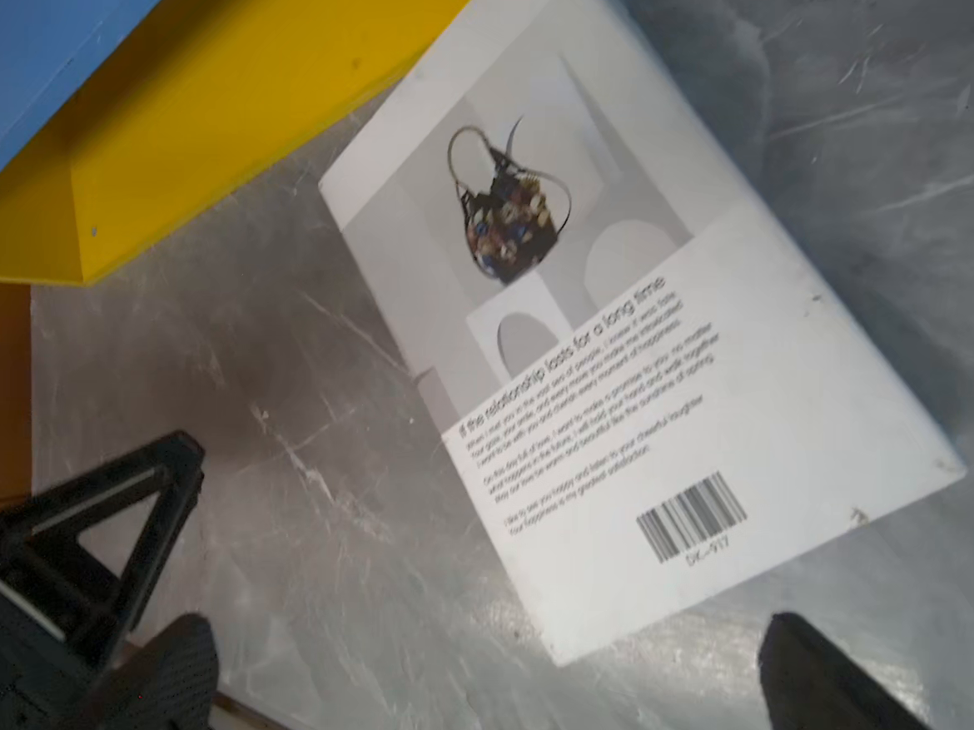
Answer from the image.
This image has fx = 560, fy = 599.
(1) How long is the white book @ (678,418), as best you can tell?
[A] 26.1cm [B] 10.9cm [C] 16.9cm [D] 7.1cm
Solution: A
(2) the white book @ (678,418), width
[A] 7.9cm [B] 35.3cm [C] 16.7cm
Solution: C
